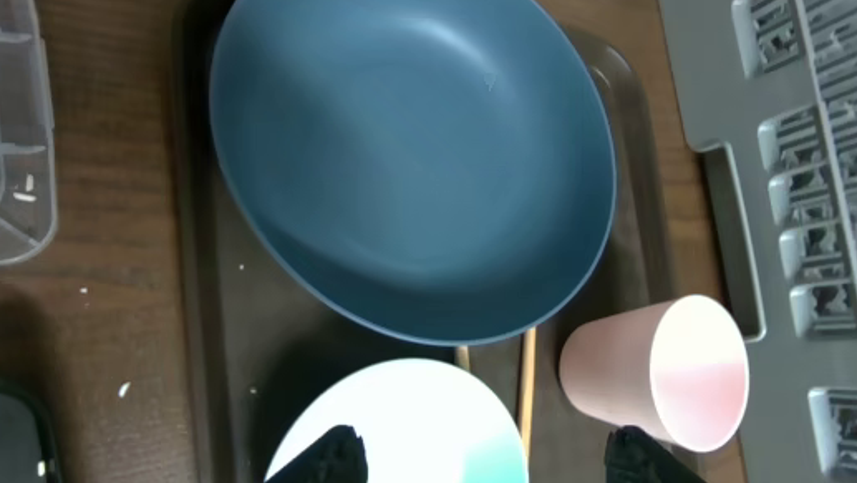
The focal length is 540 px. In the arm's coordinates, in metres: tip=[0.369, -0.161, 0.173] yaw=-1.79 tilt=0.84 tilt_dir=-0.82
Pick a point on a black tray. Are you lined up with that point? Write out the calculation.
Black tray: at (274, 346)
Going straight down, the gripper lands at: (269, 405)
Error right in the image ≈ 0.000 m
Error up in the image ≈ 0.027 m
Image right, in the arm's axes = (cos(yaw), sin(yaw)) = (cos(-1.79), sin(-1.79)) = (-0.217, -0.976)
Image up, in the arm's axes = (-sin(yaw), cos(yaw)) = (0.976, -0.217)
Move = error right · image right + error up · image up = 0.000 · (-0.217, -0.976) + 0.027 · (0.976, -0.217) = (0.026, -0.006) m
Goal = tip + move = (0.369, -0.161) + (0.026, -0.006) = (0.395, -0.167) m
Length of the move = √(0.026² + (-0.006)²) = 0.027 m
Lined up (within 0.02 m)? 0.027 ≥ 0.02, so no
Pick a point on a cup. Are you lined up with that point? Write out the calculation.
Cup: at (647, 374)
Going straight down, the gripper lands at: (269, 405)
Error right in the image ≈ 0.149 m
Error up in the image ≈ 0.016 m
Image right, in the arm's axes = (cos(yaw), sin(yaw)) = (cos(-1.79), sin(-1.79)) = (-0.217, -0.976)
Image up, in the arm's axes = (-sin(yaw), cos(yaw)) = (0.976, -0.217)
Move = error right · image right + error up · image up = 0.149 · (-0.217, -0.976) + 0.016 · (0.976, -0.217) = (-0.017, -0.149) m
Goal = tip + move = (0.369, -0.161) + (-0.017, -0.149) = (0.352, -0.310) m
Length of the move = √((-0.017)² + (-0.149)²) = 0.150 m
Lined up (within 0.02 m)? 0.150 ≥ 0.02, so no
